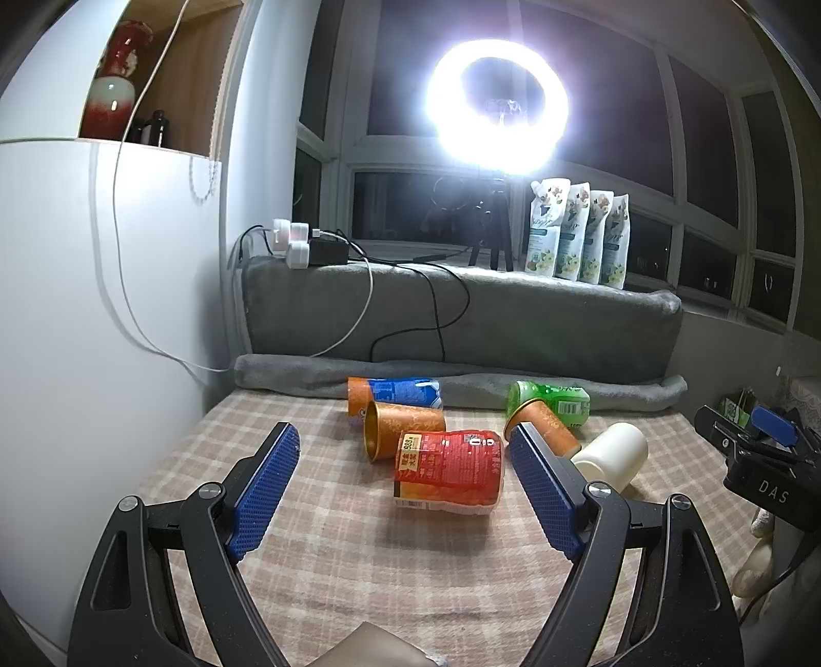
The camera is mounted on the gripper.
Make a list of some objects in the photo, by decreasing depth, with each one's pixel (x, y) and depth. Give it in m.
white detergent pouch: [548, 207], 0.591 m
white detergent pouch: [575, 220], 0.583 m
white detergent pouch: [617, 235], 0.580 m
white detergent pouch: [601, 201], 0.563 m
black tripod: [491, 219], 0.512 m
gray cushion: [517, 321], 0.478 m
ring light: [468, 135], 0.474 m
white power adapter: [289, 239], 0.455 m
blue can: [414, 391], 0.401 m
green can: [571, 405], 0.394 m
orange cup: [385, 424], 0.328 m
orange cup: [561, 440], 0.312 m
white cup: [614, 458], 0.253 m
red can: [460, 471], 0.250 m

